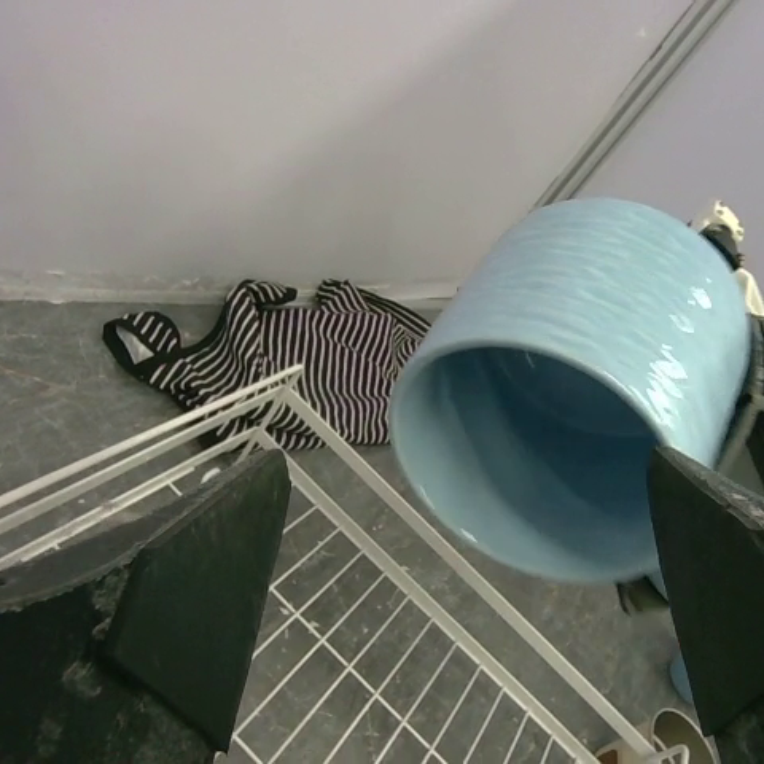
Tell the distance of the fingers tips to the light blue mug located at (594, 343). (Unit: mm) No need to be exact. Around 43mm to the light blue mug.
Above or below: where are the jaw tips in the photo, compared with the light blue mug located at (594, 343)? The jaw tips appear below the light blue mug located at (594, 343) in the photo.
